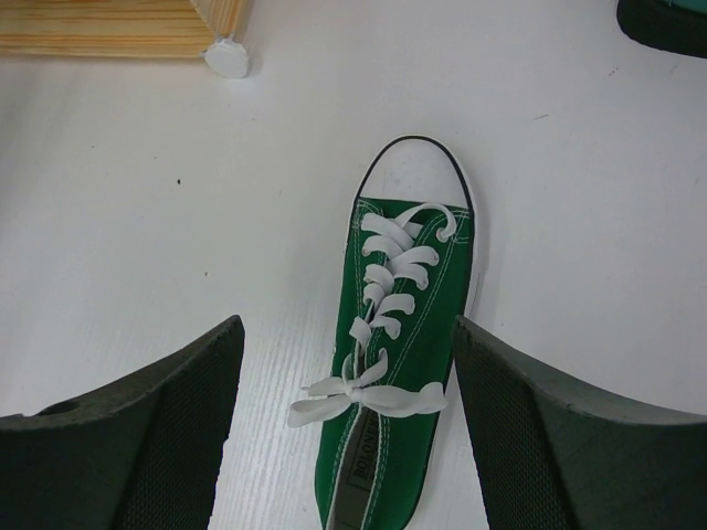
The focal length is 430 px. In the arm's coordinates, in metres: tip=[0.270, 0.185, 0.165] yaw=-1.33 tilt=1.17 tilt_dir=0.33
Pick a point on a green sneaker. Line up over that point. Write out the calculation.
Green sneaker: at (411, 276)
Where the gripper would land: (377, 350)
Error right in the picture ≈ 0.019 m
Error up in the picture ≈ 0.043 m
Picture right, in the arm's axes = (cos(yaw), sin(yaw)) = (cos(-1.33), sin(-1.33)) = (0.238, -0.971)
Picture up, in the arm's axes = (-sin(yaw), cos(yaw)) = (0.971, 0.238)
Move = error right × picture right + error up × picture up = 0.019 × (0.238, -0.971) + 0.043 × (0.971, 0.238) = (0.046, -0.008) m
Goal = tip + move = (0.270, 0.185) + (0.046, -0.008) = (0.316, 0.177) m
Length of the move = √(0.046² + (-0.008)²) = 0.047 m
Already lined up (within 0.02 m)? 0.047 ≥ 0.02, so no
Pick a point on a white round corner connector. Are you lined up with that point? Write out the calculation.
White round corner connector: at (227, 55)
Where the gripper would land: (377, 350)
Error right in the picture ≈ -0.127 m
Error up in the picture ≈ 0.250 m
Picture right, in the arm's axes = (cos(yaw), sin(yaw)) = (cos(-1.33), sin(-1.33)) = (0.238, -0.971)
Picture up, in the arm's axes = (-sin(yaw), cos(yaw)) = (0.971, 0.238)
Move = error right × picture right + error up × picture up = -0.127 × (0.238, -0.971) + 0.250 × (0.971, 0.238) = (0.213, 0.183) m
Goal = tip + move = (0.270, 0.185) + (0.213, 0.183) = (0.483, 0.368) m
Length of the move = √(0.213² + 0.183²) = 0.281 m
Lined up (within 0.02 m)? 0.281 ≥ 0.02, so no
